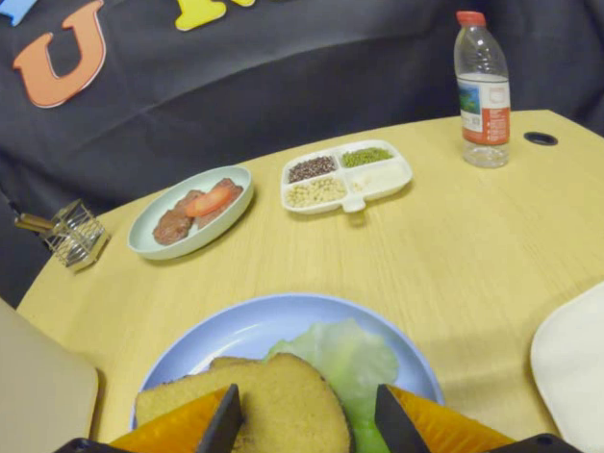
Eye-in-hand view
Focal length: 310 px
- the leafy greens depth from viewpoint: 16cm
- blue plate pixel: [191, 343]
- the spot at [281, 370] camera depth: 14cm
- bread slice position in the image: [278, 429]
